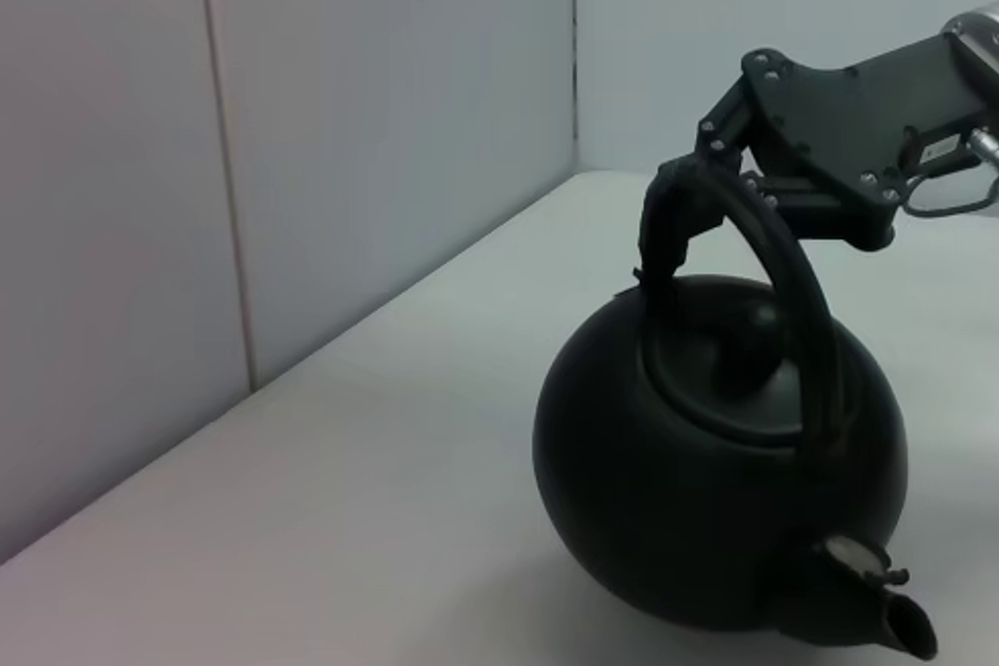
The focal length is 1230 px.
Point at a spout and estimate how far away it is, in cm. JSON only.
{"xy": [837, 600], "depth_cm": 36.5}
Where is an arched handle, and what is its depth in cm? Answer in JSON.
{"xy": [679, 218], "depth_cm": 39.9}
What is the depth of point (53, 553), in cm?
50.4
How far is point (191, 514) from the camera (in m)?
0.53
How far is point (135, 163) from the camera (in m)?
0.54
